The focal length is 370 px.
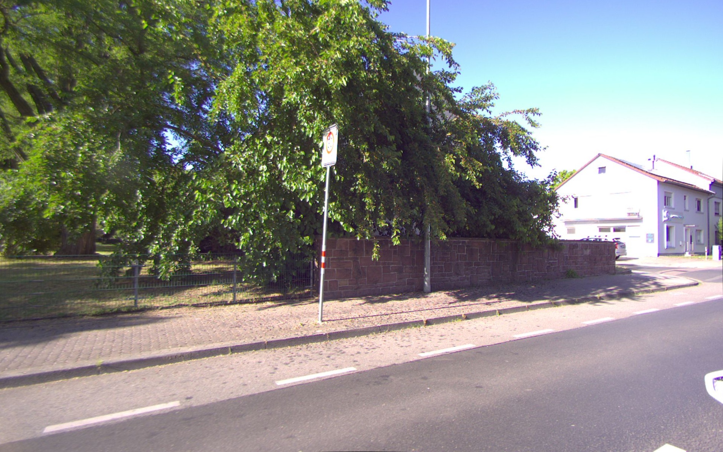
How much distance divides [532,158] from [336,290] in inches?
246

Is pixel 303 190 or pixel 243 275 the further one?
pixel 243 275

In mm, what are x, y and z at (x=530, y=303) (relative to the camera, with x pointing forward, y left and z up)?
(8664, -3891, -1682)

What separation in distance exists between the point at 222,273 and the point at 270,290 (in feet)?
5.30

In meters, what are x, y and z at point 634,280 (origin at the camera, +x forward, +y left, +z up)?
(12.54, -9.13, -1.68)

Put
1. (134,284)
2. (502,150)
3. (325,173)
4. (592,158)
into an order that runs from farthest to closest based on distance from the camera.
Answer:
(592,158) → (502,150) → (134,284) → (325,173)

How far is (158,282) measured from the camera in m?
8.32

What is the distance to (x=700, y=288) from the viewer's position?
1096 cm

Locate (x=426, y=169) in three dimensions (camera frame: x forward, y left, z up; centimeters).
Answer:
(886, -148, 136)

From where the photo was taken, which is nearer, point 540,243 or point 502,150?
point 502,150

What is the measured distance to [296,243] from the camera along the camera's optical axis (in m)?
8.81

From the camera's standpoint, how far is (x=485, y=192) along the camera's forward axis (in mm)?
10881

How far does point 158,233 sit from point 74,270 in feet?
6.84

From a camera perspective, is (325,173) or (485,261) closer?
(325,173)

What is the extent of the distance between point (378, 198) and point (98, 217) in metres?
5.39

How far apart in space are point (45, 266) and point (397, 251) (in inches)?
371

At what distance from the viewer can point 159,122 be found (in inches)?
336

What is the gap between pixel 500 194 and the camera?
1096 centimetres

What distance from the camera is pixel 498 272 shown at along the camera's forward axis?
11867 mm

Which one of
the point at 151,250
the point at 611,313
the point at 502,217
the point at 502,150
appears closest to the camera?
the point at 611,313

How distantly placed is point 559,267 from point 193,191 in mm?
12487

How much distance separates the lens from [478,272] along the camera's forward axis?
11416 millimetres

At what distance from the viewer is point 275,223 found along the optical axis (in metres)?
7.42
